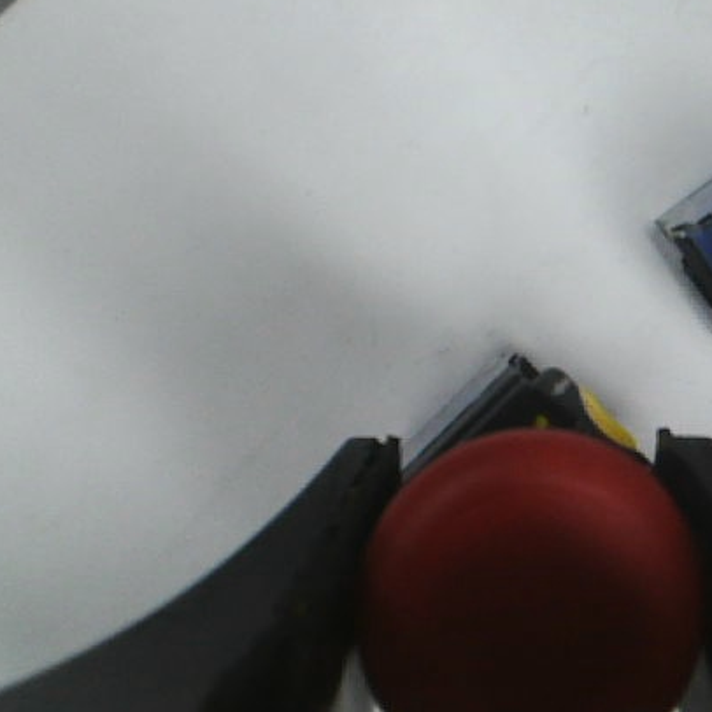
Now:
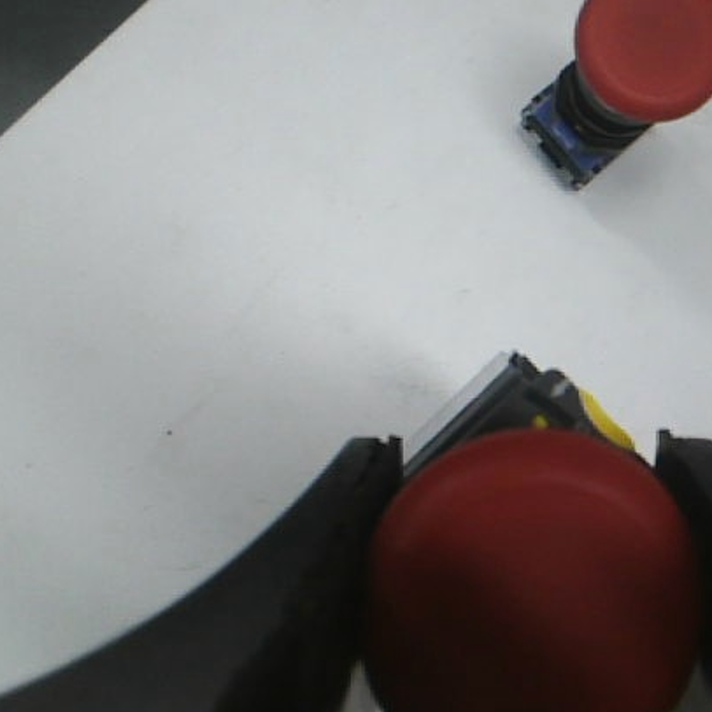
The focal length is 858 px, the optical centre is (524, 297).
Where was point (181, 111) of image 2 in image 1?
[104, 177]
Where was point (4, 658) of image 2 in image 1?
out of view
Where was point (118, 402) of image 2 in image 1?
out of view
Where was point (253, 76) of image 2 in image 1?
[228, 121]
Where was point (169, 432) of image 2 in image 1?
hidden
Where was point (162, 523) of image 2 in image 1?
out of view
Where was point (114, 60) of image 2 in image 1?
out of view
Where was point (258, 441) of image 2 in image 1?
out of view
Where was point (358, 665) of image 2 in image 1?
on the gripper
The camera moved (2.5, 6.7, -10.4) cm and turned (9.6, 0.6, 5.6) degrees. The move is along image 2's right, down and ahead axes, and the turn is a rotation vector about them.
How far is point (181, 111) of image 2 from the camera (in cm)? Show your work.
In image 1: (104, 177)
Lens distortion: small
Without the rotation = (104, 177) rotated by (-9.6, -0.6, -5.6) degrees = (92, 363)
Disparity in y = 363 - 111 = 252 px
Pixels from centre = 363 - 297 = 66 px
Depth = (focal length · move down - pixels from centre · move ahead) / disparity = (858 · 6.7 - 66 · (-10.4)) / 252 = (5748.6 - (-686.4)) / 252 = 6435 / 252 = 25.5 cm
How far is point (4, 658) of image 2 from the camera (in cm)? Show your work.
In image 1: out of view, so can't triangulate
Estimated depth ≈ 23.0 cm
